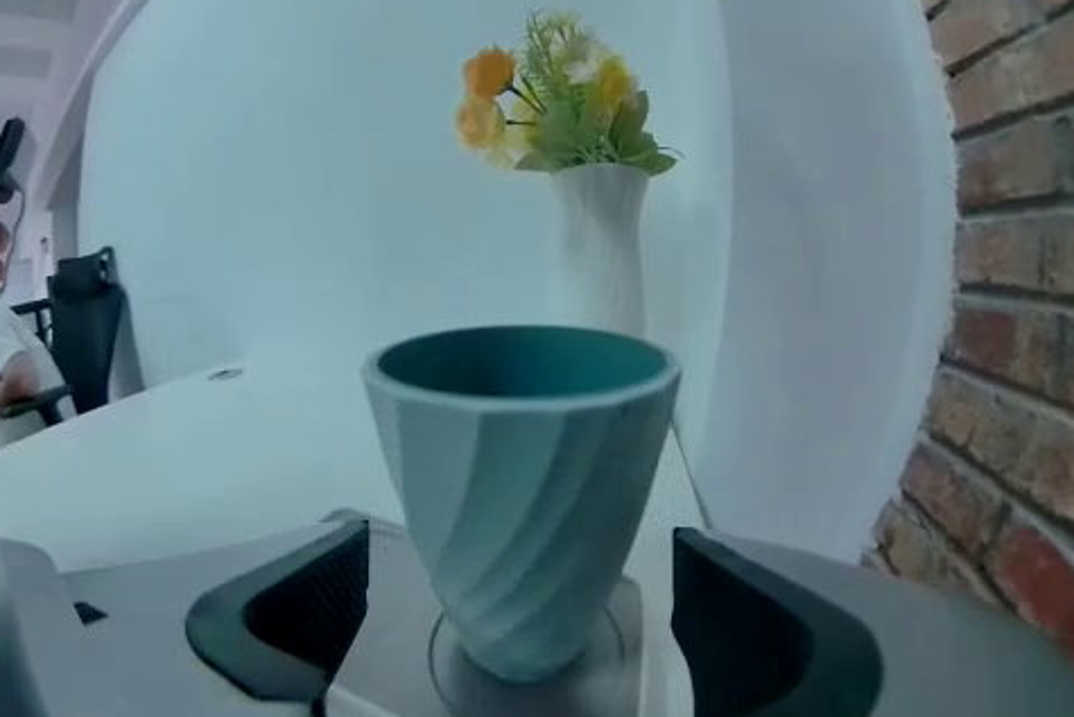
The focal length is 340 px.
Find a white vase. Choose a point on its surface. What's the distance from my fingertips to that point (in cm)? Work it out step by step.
Where the fingertips would meet: at (493, 510), depth ≈ 10.7 cm
White vase: at (595, 290), depth ≈ 25.5 cm
Ahead = object depth - fingertip depth = 25.5 - 10.7 = 14.8 cm
Right of the fingertips ≈ 6.9 cm
Down from the fingertips ≈ -9.9 cm
Distance = sqrt(ahead^2 + right^2 + down^2) = sqrt(14.8^2 + 6.9^2 + (-9.9)^2) = 19.1 cm
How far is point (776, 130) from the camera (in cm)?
18.8
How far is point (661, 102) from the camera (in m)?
0.32
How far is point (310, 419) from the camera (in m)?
0.37
